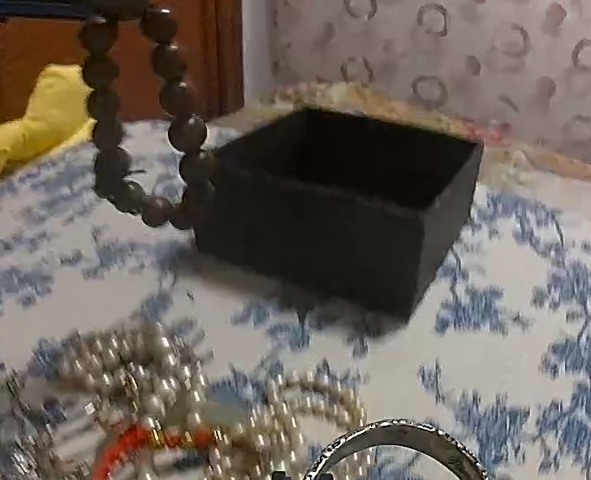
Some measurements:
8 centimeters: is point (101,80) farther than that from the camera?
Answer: Yes
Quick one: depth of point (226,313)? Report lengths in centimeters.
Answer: 24.0
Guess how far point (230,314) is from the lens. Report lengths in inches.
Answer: 9.4
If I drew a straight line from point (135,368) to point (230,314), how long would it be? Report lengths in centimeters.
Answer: 5.5
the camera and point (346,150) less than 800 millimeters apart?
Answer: Yes
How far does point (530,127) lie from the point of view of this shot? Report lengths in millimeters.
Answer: 1912
